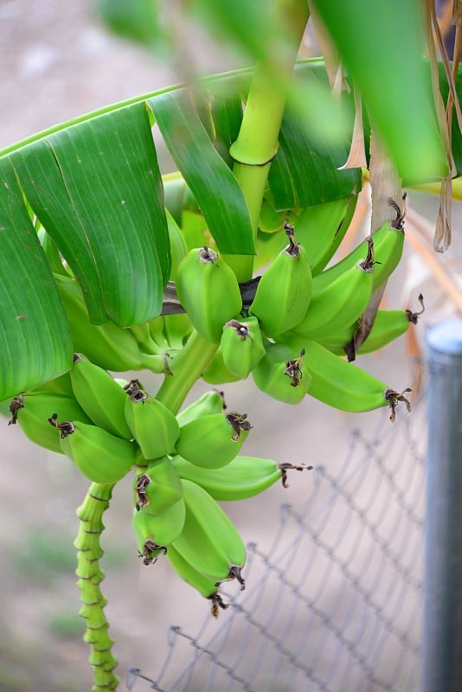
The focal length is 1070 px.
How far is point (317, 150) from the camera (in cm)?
114.3
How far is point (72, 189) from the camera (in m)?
1.00
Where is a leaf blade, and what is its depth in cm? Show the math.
Position in the image: (205, 173)
Opposite edges: (163, 93), (247, 253)
Size in the image = √((247 − 163)² + (253 − 93)²) = 181 px
Actual size ≈ 17.0 cm
Depth = focal length × actual size ÷ size in the image = 1070 × 17.0 ÷ 181 = 100.5 cm
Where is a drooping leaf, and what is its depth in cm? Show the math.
Position in the image: (104, 210)
Opposite edges: (80, 124), (137, 323)
Size in the image = √((137 − 80)² + (323 − 124)²) = 207 px
Actual size ≈ 19.5 cm
Depth = focal length × actual size ÷ size in the image = 1070 × 19.5 ÷ 207 = 100.8 cm
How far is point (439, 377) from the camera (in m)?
1.56
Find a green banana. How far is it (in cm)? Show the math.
Position in the image: (236, 477)
Opposite edges: (181, 477), (311, 468)
Size in the image = √((311 − 181)² + (477 − 468)²) = 130 px
Actual size ≈ 14.3 cm
Depth = focal length × actual size ÷ size in the image = 1070 × 14.3 ÷ 130 = 117.7 cm
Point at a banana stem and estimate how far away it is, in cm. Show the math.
Position in the image: (186, 371)
Opposite edges: (165, 406), (204, 339)
Size in the image = √((204 − 165)² + (406 − 339)²) = 78 px
Actual size ≈ 8.0 cm
Depth = focal length × actual size ÷ size in the image = 1070 × 8.0 ÷ 78 = 109.7 cm
